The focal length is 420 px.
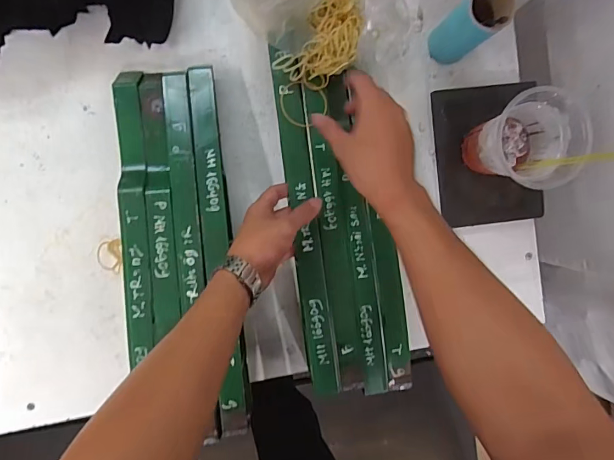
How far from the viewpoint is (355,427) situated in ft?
4.619

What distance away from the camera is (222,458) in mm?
1294

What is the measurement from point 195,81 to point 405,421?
4.194 feet

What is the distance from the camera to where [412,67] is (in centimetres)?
62.3

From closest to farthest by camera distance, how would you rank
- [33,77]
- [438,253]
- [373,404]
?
[438,253]
[33,77]
[373,404]

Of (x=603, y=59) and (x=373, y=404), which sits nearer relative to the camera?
(x=603, y=59)

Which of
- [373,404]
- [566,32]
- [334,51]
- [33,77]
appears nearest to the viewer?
[334,51]

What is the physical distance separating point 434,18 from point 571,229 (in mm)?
447

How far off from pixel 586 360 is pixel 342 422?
2.646 feet

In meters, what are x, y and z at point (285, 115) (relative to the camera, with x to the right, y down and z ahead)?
(-0.028, -0.148, 0.546)

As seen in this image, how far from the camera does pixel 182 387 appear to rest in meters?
0.317

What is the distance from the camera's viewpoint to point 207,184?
21.33 inches

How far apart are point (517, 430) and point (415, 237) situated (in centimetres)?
17.2

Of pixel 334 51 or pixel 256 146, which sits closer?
pixel 334 51

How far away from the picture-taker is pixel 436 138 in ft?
2.049

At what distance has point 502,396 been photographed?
12.81 inches

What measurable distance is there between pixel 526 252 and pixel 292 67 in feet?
1.469

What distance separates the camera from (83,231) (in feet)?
1.968

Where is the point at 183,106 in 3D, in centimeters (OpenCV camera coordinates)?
(-16.0, -15.9, 54.6)

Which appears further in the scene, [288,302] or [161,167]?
[288,302]

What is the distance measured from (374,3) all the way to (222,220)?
306 mm

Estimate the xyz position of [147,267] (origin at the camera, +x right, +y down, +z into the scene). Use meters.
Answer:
(-0.199, 0.046, 0.529)

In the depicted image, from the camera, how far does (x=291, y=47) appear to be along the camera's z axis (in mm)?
528
